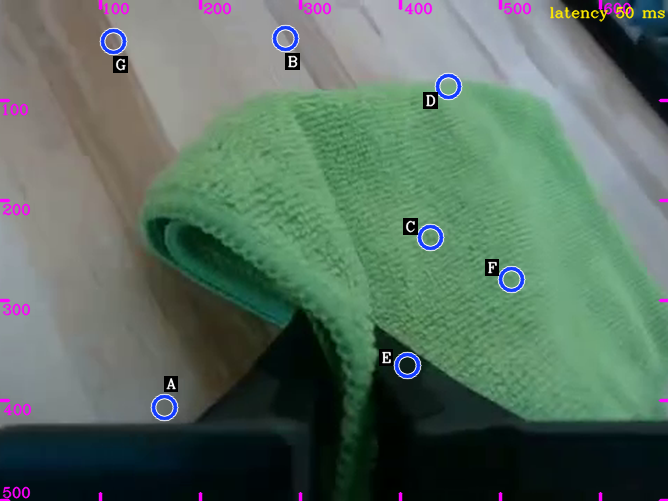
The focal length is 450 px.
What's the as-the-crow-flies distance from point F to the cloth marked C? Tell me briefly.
Looks like 3.3 cm.
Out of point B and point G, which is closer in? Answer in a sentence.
Point G is nearer the lens.
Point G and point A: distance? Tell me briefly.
Roughly 11.0 cm.
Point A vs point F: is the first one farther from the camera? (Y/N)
N
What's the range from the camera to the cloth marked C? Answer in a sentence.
It's roughly 14.0 cm from the lens.
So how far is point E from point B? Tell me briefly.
Somewhere around 15.0 cm.
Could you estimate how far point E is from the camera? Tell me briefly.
About 7.6 cm from the camera.
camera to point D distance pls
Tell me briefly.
Roughly 17.3 cm from the viewpoint.
